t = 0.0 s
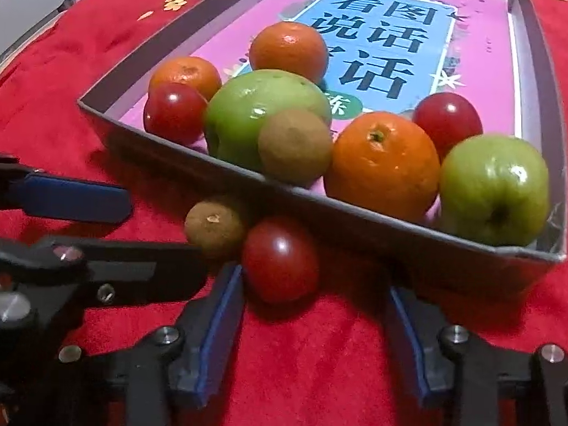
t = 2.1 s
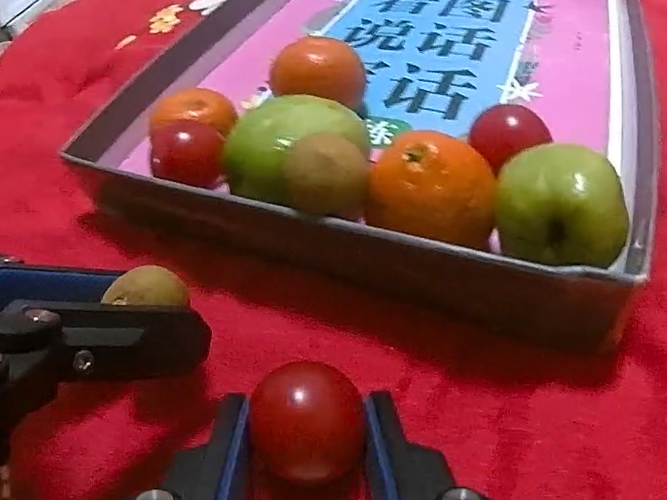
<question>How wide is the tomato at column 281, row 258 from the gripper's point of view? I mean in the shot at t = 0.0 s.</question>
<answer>Roughly 0.026 metres</answer>
